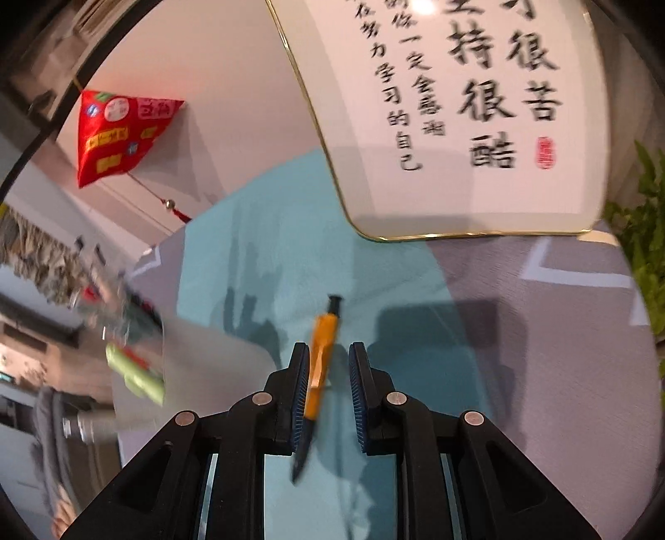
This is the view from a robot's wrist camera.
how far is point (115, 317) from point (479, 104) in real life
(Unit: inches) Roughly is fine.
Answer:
About 8 inches.
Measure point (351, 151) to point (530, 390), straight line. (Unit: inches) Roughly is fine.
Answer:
7 inches
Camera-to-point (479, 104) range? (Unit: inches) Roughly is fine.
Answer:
About 4 inches from the camera.
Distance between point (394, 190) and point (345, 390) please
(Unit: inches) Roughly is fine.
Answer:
Roughly 5 inches.
